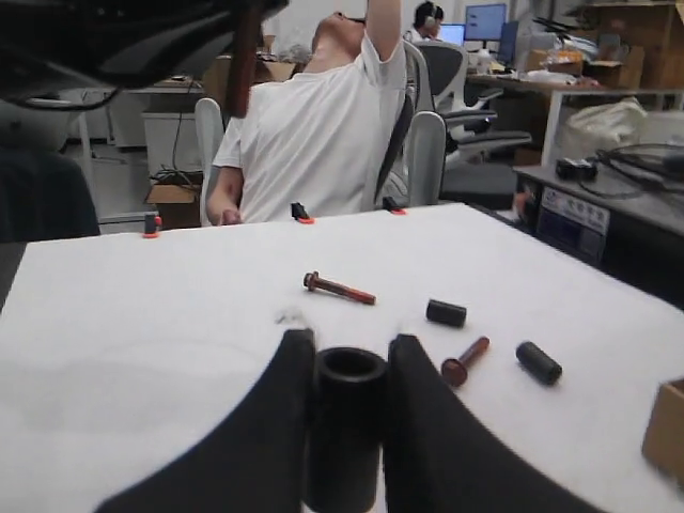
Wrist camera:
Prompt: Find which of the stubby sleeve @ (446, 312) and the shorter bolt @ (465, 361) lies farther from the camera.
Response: The stubby sleeve.

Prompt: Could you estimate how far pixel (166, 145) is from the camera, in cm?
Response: 264.0 centimetres.

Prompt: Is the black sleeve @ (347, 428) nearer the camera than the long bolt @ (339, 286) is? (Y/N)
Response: Y.

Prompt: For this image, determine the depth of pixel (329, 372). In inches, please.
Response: 4.2 inches.

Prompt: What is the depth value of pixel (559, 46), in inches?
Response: 123.3 inches.

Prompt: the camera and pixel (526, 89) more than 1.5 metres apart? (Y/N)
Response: Y.

